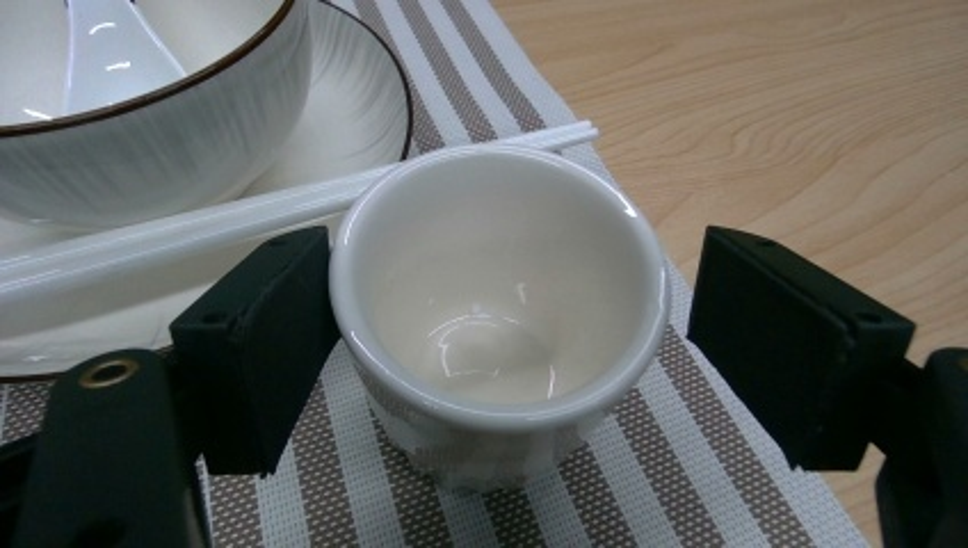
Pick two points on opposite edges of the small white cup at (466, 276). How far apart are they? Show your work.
Real size ≈ 5.8 cm
Opposite edges: (376, 186), (602, 412)
Apparent size = √((602 − 376)² + (412 − 186)²) = 320 px
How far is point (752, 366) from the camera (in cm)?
9.0
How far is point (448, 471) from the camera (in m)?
0.12
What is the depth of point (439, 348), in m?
0.14
